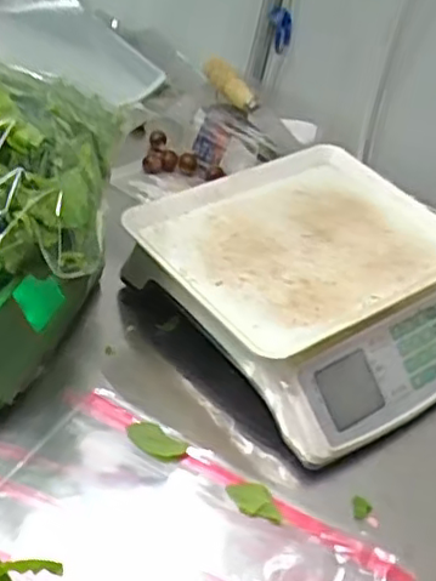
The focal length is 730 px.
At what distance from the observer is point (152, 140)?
94.5cm

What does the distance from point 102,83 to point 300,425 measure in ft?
2.045

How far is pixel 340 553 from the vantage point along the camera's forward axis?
1.824 feet

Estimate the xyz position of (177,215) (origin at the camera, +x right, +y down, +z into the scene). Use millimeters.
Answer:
(-38, -67, 696)

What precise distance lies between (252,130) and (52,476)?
18.28 inches

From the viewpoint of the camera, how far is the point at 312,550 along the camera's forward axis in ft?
1.806

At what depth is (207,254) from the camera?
664mm

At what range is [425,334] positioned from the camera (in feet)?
2.253

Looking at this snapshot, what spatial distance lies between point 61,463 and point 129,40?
2.312ft

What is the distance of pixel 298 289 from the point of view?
66.0 cm

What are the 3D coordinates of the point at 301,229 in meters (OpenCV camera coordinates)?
(0.076, -0.054, 0.723)

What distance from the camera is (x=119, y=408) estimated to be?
615 millimetres

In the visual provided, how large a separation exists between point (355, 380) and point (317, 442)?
0.067 m

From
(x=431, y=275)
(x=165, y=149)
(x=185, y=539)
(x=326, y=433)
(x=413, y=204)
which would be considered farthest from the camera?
(x=165, y=149)

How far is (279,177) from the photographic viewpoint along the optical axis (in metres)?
0.788

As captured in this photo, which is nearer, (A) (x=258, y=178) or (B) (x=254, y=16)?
(A) (x=258, y=178)

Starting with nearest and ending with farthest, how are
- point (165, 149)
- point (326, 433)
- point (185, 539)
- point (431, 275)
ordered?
point (185, 539), point (326, 433), point (431, 275), point (165, 149)

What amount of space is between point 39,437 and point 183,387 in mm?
156

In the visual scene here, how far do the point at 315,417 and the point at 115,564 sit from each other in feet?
0.652

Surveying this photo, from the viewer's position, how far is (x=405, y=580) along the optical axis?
54.3 centimetres

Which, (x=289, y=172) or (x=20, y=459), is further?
(x=289, y=172)

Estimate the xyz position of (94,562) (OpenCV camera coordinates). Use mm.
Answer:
(-89, 199, 508)

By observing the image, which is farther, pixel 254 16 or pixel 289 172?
pixel 254 16
